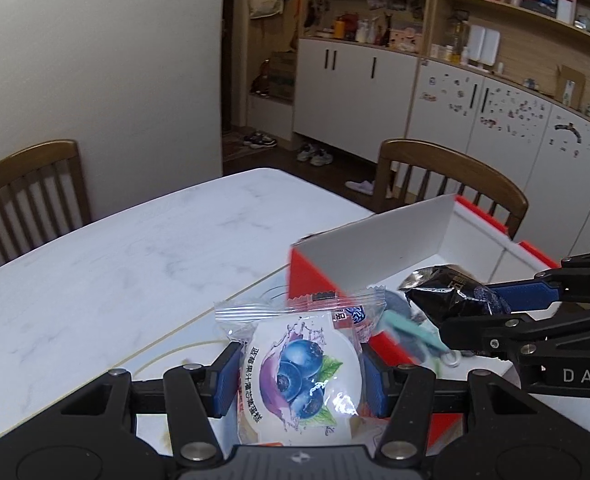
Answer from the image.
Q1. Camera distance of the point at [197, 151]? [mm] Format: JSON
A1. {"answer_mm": 1332}

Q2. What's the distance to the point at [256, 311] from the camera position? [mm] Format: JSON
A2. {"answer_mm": 146}

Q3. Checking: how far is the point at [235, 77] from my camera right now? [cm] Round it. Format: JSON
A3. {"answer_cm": 292}

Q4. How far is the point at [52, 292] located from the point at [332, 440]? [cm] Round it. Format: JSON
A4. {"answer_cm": 45}

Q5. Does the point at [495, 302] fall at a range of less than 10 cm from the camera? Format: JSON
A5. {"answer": false}

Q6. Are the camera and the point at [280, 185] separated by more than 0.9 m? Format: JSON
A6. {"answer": false}

